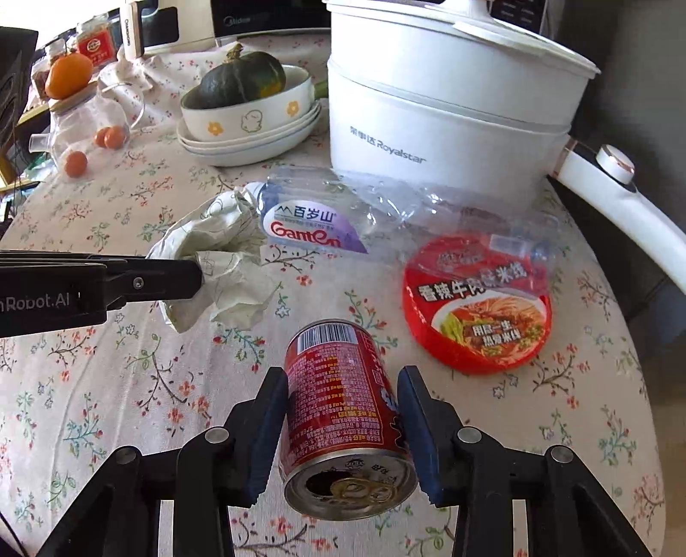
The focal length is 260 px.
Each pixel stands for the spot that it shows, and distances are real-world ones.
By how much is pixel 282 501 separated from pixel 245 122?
30.7 centimetres

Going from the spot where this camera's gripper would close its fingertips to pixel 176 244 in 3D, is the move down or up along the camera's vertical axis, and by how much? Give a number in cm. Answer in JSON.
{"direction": "up", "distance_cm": 5.7}

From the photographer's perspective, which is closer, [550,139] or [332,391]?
[332,391]

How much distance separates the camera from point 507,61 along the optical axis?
12.0cm

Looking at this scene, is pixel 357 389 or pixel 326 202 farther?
pixel 326 202

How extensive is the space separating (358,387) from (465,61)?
0.18 m

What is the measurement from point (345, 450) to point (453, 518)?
11.3 centimetres

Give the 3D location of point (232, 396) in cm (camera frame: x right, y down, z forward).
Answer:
(-6.7, 6.6, 17.1)

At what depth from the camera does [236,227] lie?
145 millimetres

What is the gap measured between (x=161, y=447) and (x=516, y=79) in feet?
1.00

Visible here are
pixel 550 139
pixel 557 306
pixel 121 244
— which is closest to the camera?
pixel 550 139

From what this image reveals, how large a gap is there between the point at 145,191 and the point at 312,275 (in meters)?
0.24

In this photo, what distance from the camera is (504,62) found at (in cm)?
12.1

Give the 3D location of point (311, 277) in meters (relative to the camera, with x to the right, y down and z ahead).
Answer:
(-0.023, -0.008, 0.225)

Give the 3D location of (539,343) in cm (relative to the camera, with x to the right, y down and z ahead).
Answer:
(13.9, 4.0, 18.5)

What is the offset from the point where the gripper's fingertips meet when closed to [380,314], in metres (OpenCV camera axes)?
(0.024, -0.018, 0.080)

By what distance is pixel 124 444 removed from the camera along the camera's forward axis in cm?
14.3

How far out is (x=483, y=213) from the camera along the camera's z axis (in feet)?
0.70

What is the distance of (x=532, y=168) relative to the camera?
189 millimetres

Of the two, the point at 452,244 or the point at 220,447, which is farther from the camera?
the point at 452,244

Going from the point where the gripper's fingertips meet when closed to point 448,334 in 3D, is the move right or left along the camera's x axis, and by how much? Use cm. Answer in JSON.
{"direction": "right", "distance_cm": 6.4}

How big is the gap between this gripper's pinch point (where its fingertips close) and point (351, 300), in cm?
9.0

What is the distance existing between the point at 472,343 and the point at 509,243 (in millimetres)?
92

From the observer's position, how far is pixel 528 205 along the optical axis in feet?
0.78

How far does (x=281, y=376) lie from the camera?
106mm

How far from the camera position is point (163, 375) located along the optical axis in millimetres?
175

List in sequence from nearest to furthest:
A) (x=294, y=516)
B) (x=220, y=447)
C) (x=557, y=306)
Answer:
(x=220, y=447) < (x=294, y=516) < (x=557, y=306)
